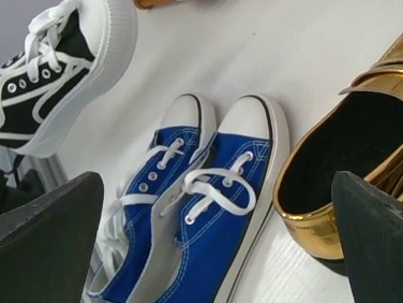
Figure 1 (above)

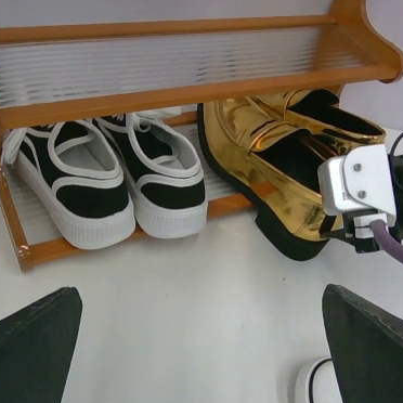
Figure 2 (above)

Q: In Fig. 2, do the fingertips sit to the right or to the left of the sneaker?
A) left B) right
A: B)
